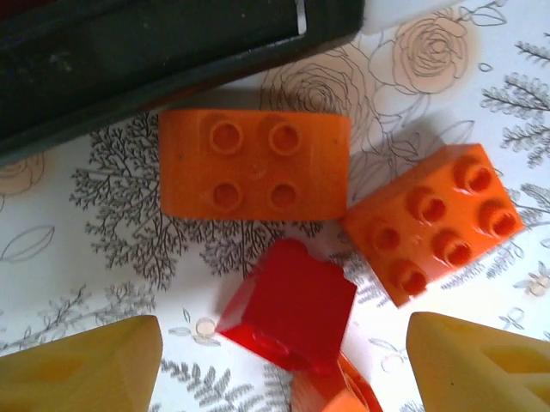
The depth of the six-stud orange brick at 430,223 is 100 millimetres.
The translucent red brick at 288,313 is roughly 37 millimetres across.
The physical width of the four-stud orange brick at 253,163 comes out to 31 millimetres.
Based on the photo, the length of the four-stud orange brick at 253,163 is estimated at 58 millimetres.
The four-stud orange brick at 253,163 has a depth from the camera of 96 millimetres.
